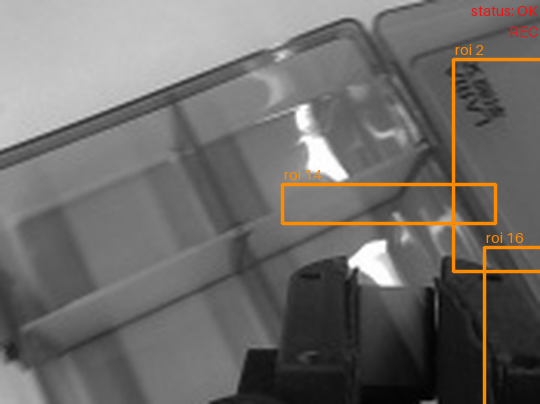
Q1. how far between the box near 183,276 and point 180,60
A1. Straight line: 9.2 cm.

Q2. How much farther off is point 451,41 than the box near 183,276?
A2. 4.2 cm.

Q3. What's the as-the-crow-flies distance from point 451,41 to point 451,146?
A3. Best guess: 4.1 cm.

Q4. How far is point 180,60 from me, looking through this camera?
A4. The depth is 25.7 cm.

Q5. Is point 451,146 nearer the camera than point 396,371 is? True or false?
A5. False

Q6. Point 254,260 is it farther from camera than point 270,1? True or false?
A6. False

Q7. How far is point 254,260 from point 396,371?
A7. My estimate is 13.8 cm.

